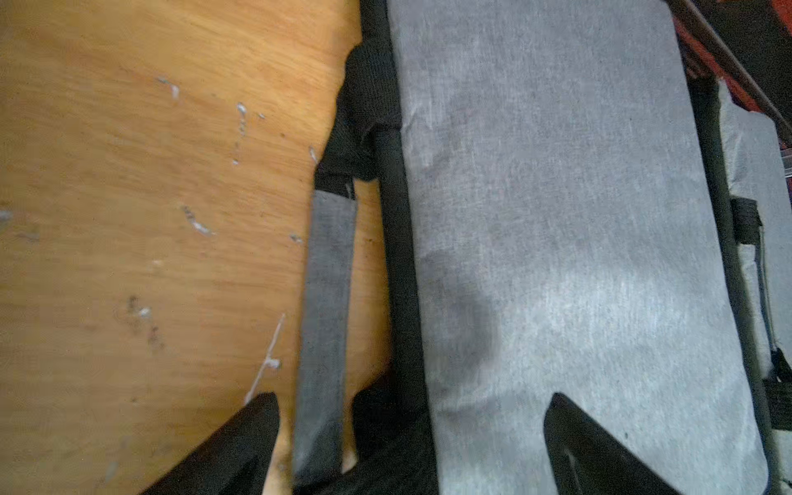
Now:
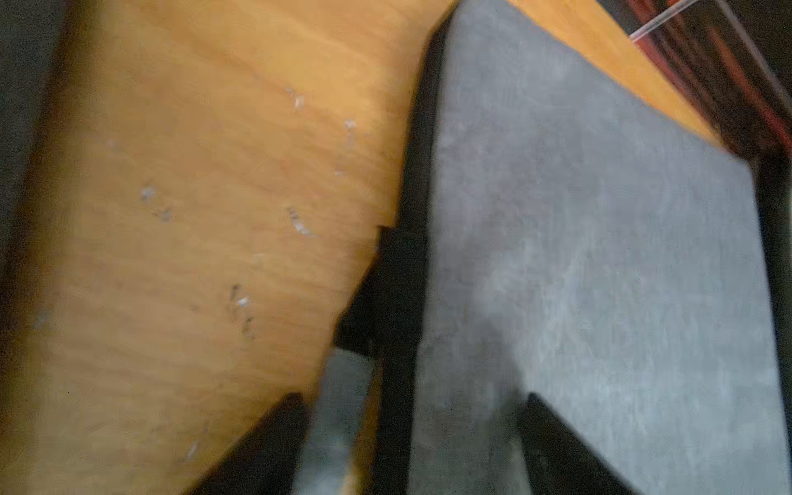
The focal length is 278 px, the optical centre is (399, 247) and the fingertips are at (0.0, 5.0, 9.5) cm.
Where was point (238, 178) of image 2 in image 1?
[114, 184]
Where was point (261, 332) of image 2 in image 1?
[171, 339]
